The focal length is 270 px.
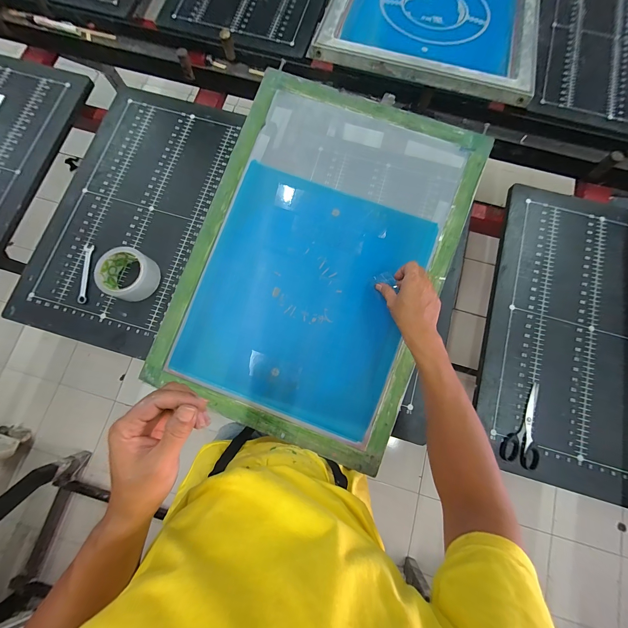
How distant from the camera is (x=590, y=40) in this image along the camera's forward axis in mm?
725

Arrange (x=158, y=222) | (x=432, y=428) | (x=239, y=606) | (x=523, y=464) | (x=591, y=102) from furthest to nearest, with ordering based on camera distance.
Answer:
(x=591, y=102) → (x=158, y=222) → (x=523, y=464) → (x=432, y=428) → (x=239, y=606)

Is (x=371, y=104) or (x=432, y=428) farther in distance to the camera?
(x=371, y=104)

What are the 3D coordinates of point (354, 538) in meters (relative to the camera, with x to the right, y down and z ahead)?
(0.038, 0.213, 0.253)

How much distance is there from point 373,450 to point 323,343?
20.8 cm

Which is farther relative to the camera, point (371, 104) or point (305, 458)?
point (371, 104)

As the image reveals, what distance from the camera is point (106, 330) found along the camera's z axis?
0.532 m

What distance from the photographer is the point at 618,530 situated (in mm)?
1257

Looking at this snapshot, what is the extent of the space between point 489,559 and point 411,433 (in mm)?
235

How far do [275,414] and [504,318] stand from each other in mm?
496

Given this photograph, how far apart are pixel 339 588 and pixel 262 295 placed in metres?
0.408

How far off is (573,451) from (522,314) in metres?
0.266

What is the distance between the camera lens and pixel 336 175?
1.991 ft

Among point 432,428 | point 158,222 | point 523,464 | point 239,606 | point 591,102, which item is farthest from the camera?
point 591,102

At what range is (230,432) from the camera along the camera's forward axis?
0.687 meters

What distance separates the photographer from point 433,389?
378mm

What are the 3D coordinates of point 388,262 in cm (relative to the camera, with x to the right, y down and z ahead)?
(14.1, -9.7, 50.0)

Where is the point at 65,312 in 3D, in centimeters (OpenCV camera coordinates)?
(-51.0, -0.3, 54.6)

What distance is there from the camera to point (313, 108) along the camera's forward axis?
1.725 feet

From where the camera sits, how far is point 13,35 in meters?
0.703

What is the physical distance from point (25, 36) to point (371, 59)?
0.924 meters

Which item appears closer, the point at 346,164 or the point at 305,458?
the point at 305,458

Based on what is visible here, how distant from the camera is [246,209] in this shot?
51.8 cm
